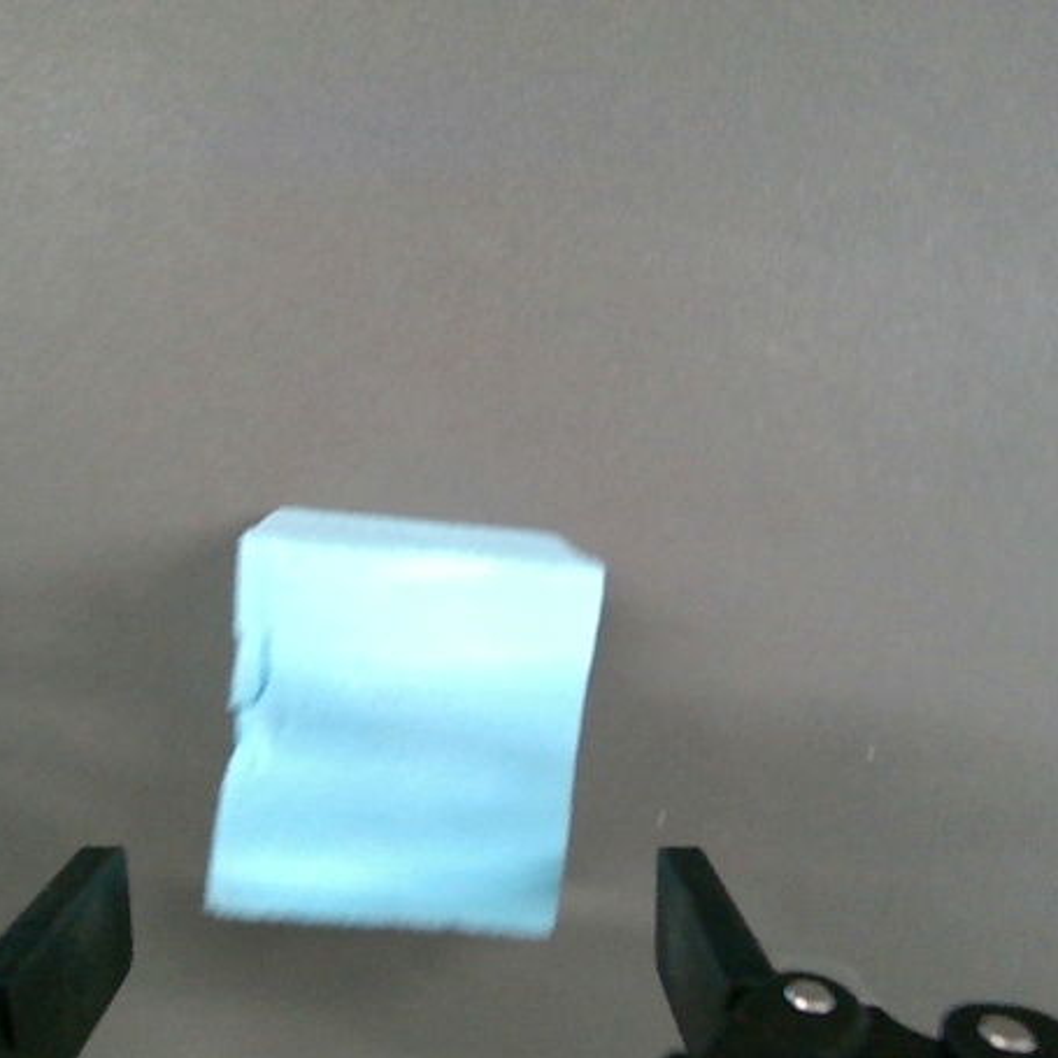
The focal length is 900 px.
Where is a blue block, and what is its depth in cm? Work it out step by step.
Pixel: (415, 656)
Edge pixels: (232, 709), (577, 742)
Size in the image = √((577 - 232)² + (742 - 709)²) = 347 px
Real size ≈ 6.0 cm
Depth = focal length × real size / size in the image = 900 × 6.0 / 347 = 15.6 cm
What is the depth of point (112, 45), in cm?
17.6
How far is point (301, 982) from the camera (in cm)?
20.7
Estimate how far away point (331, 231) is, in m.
0.185
